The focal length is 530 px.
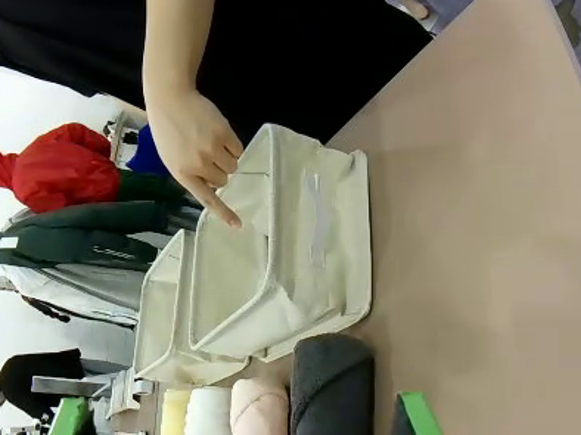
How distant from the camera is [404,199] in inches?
22.40

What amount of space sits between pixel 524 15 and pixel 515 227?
20.9 cm

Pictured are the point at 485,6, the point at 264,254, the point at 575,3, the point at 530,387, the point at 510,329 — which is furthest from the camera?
the point at 575,3

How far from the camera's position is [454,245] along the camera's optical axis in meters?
0.480

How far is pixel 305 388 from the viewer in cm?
50.1

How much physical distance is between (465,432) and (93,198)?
7.200 ft

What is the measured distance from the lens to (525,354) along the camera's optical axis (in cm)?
37.6

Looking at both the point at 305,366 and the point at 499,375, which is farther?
the point at 305,366

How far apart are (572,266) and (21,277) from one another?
2.179 m

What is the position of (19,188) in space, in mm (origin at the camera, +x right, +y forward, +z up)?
(-1242, 2245, 158)

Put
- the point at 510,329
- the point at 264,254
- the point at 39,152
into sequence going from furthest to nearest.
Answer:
the point at 39,152 → the point at 264,254 → the point at 510,329

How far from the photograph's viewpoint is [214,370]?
0.874m

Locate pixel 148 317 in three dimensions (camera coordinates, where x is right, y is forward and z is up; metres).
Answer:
(-0.286, 1.035, -0.200)

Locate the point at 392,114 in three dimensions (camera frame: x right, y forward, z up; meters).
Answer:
(0.123, 0.626, 0.125)

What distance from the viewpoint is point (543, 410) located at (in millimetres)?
346

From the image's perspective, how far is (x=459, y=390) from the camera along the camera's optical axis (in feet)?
1.399

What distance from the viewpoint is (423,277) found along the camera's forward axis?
1.671 feet

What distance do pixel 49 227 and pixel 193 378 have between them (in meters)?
1.238

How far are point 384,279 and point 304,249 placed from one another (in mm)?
92

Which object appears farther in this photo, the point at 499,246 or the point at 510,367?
the point at 499,246

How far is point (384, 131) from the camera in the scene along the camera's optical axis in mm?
632

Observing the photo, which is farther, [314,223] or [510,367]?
[314,223]

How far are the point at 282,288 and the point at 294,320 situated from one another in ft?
0.214
